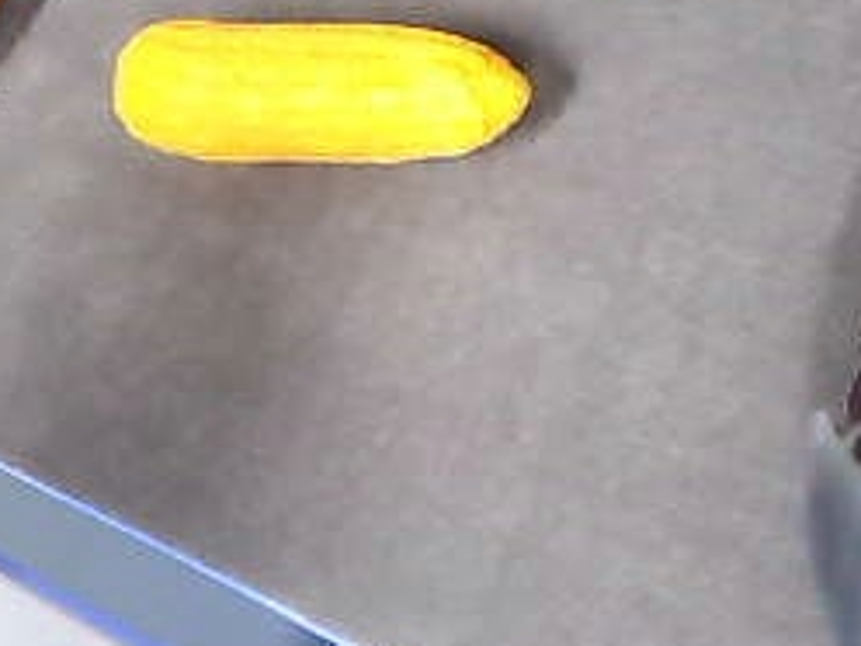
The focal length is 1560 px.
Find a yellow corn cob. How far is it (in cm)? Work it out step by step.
Position in the image: (227, 92)
Opposite edges: (116, 92), (529, 92)
Size in the image = 529 - 116 = 413 px
Physical size ≈ 12.8 cm
Depth = focal length × physical size / size in the image = 1560 × 12.8 / 413 = 48.3 cm
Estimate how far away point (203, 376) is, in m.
0.487
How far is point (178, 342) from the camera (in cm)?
49.5
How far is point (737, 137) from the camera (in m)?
0.423
